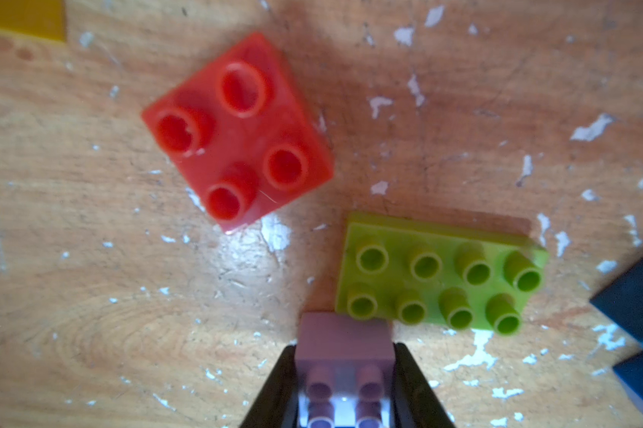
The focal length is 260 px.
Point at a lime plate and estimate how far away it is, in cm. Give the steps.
Location: (439, 275)
Edges: (341, 262), (535, 291)
Apparent span = sqrt((535 - 341)**2 + (291 - 262)**2) = 196 px
Physical span ~ 6.0 cm
Depth = focal length * physical span / apparent span = 260 * 6.0 / 196 = 8.0 cm
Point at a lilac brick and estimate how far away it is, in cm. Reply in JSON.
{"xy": [342, 333], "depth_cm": 8.8}
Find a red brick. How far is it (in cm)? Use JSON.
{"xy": [235, 132], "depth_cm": 5.5}
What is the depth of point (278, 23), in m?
0.066
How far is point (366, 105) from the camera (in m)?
0.073
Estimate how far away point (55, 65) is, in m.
0.068
